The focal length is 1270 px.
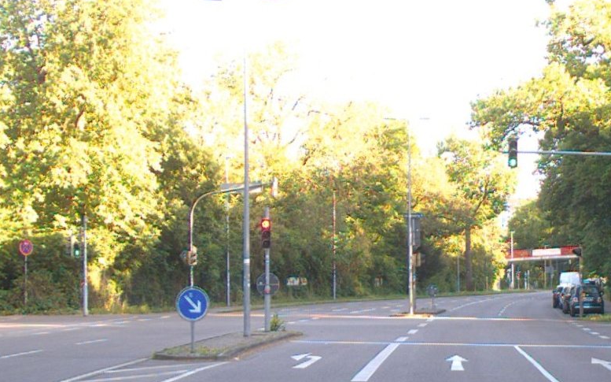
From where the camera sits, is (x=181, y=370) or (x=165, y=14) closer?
(x=181, y=370)

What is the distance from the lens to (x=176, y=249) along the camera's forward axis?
231ft

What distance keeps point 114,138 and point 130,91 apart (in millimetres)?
2654

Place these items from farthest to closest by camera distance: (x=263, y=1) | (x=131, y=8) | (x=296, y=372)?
1. (x=131, y=8)
2. (x=263, y=1)
3. (x=296, y=372)

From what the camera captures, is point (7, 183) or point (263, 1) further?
point (7, 183)

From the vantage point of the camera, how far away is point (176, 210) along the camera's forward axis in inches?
2598

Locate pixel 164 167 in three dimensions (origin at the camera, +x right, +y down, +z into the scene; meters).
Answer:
(-7.31, -1.13, 67.94)

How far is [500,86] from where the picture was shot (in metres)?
57.3

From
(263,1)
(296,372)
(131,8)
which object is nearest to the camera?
(296,372)

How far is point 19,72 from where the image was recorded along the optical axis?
184ft

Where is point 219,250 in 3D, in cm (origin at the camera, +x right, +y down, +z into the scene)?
(-497, 331, 7453)

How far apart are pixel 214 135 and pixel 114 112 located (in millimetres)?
23620

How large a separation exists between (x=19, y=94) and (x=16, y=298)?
8.24 metres

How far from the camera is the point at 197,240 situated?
6791 cm

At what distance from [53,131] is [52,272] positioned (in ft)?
18.9

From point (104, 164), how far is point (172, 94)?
38.8 feet

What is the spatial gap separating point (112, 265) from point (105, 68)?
9886 mm

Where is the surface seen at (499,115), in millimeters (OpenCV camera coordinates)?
(8938, -3332, 58379)

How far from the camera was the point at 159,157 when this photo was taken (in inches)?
2444

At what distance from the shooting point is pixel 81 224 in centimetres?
6258

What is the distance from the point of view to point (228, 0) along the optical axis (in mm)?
34393

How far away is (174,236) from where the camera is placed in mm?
67338
